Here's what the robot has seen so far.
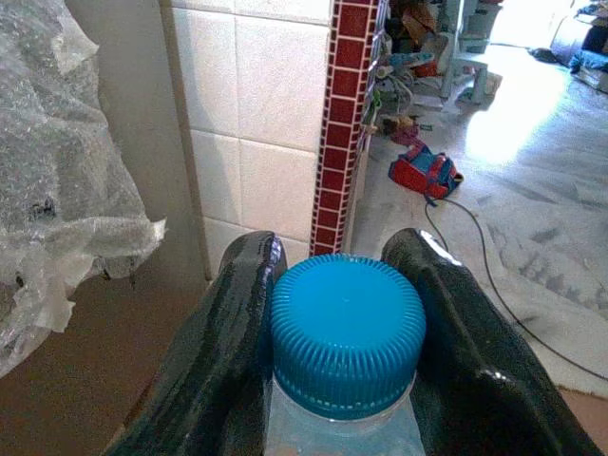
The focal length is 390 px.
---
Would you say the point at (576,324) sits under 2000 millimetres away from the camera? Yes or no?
yes
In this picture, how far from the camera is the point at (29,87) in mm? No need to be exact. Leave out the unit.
369
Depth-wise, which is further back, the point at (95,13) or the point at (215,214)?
point at (215,214)
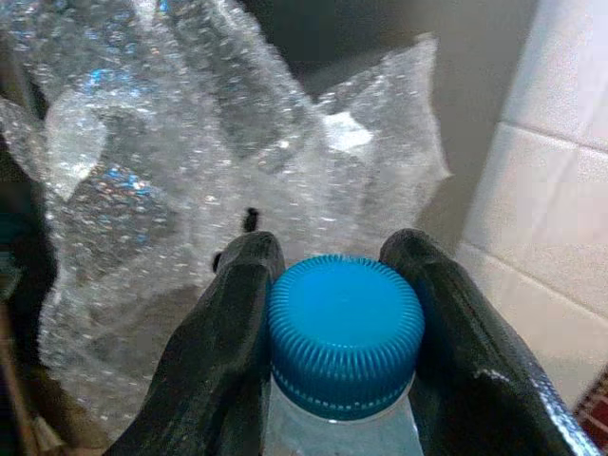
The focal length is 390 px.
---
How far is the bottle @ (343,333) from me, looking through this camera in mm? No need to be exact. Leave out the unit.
66
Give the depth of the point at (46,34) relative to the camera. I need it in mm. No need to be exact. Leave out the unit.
195
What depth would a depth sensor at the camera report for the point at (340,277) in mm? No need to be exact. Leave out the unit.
77
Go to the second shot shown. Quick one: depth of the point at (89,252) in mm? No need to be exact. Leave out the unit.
247
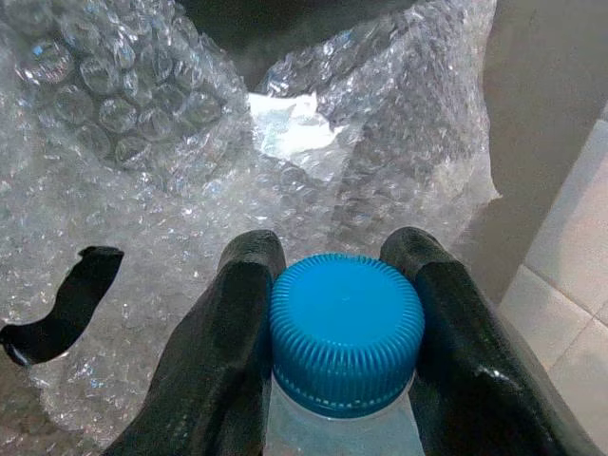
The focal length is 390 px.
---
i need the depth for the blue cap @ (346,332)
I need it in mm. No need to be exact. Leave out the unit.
65
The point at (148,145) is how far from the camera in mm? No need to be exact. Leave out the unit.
125
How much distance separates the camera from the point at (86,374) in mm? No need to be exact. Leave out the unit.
144
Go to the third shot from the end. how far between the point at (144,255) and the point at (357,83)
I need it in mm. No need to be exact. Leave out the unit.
460
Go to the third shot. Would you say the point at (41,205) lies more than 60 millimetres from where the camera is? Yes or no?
yes
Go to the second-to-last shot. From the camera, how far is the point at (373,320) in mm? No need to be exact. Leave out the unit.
68
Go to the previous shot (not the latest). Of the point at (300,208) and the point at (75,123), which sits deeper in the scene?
point at (300,208)
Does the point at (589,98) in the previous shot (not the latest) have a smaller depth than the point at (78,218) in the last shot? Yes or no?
no
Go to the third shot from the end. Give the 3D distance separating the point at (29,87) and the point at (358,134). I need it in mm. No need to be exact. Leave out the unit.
526
